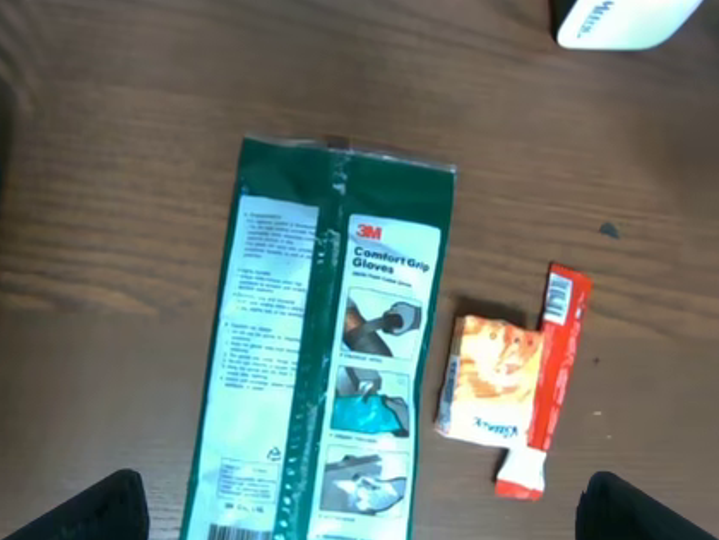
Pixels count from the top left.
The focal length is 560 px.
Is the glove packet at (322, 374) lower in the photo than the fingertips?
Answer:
No.
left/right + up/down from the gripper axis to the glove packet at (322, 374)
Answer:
Left by 2.1 centimetres; down by 11.2 centimetres.
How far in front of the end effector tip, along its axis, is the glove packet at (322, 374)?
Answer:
21.1 centimetres.
